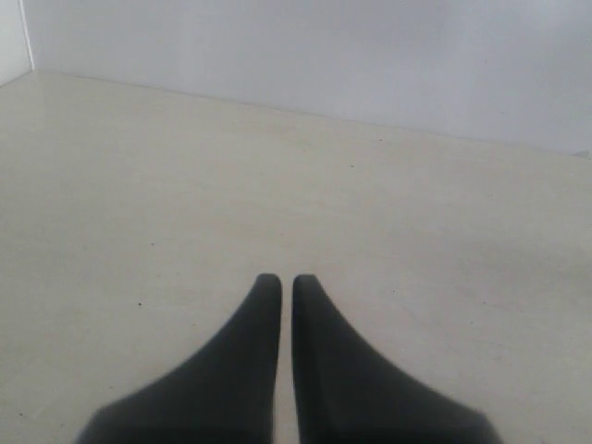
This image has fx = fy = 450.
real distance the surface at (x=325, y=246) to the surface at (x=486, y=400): 18 cm
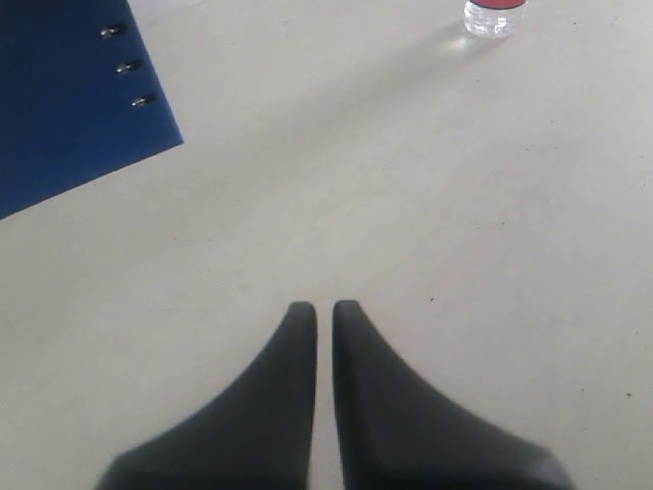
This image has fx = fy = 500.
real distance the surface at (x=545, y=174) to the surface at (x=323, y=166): 20 cm
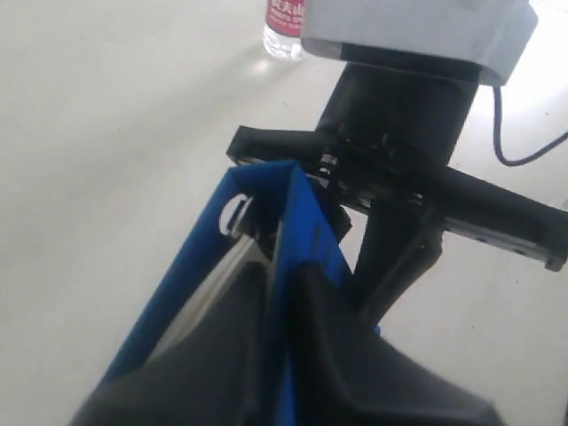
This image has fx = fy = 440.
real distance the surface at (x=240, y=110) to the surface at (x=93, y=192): 18 cm
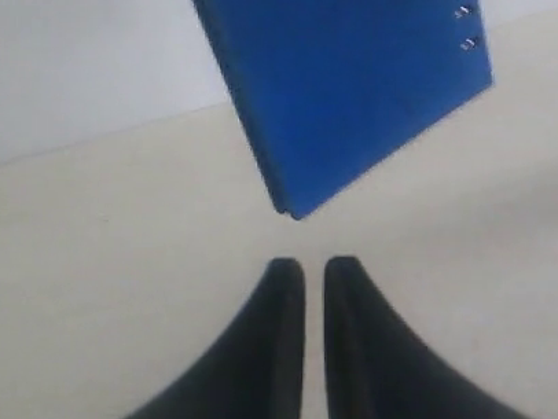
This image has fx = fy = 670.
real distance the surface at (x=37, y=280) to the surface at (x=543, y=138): 45 cm
